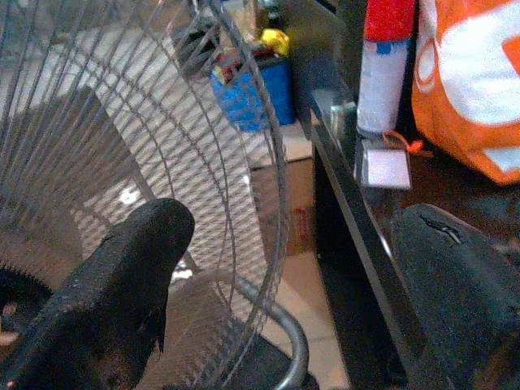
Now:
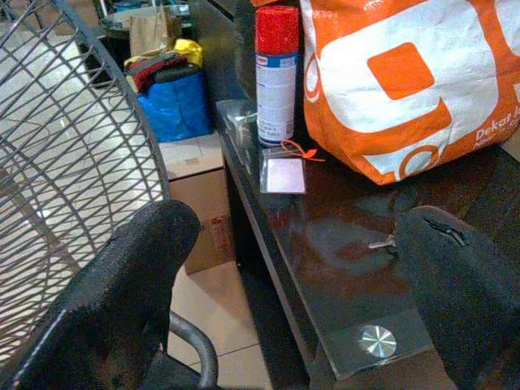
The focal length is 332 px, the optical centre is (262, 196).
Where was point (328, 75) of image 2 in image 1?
[449, 60]
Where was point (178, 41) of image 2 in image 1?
[265, 31]
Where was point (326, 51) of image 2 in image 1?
[449, 34]
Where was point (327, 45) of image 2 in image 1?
[452, 27]
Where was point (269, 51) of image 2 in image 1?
[379, 37]
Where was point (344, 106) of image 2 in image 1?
[466, 95]
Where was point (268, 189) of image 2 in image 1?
[369, 181]
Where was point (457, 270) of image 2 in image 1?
on the gripper
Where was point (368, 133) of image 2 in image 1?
[491, 125]
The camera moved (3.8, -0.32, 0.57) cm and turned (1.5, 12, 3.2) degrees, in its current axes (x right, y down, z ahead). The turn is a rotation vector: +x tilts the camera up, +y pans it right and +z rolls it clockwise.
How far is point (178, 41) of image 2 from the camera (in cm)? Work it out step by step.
In image 1: (265, 31)
Lens distortion: small
Corrected for the turn = (265, 31) rotated by (-1.5, -12, -3.2) degrees = (186, 40)
Shift in x = 186 − 178 = 8 px, too small to triangulate
Depth by eye ≈ 145.7 cm
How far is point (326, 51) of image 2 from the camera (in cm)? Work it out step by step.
In image 1: (449, 34)
Lens distortion: small
Corrected for the turn = (449, 34) rotated by (-1.5, -12, -3.2) degrees = (357, 50)
Shift in x = 357 − 326 = 31 px
Pixels from centre = 357 − 262 = 95 px
Depth = (focal length × move right − pixels from centre × move ahead) ÷ shift = (332 × 3.8 − 95 × 0.57) ÷ 31 = (1261.6 − 54.15) ÷ 31 = 1207.45 ÷ 31 = 39.0 cm
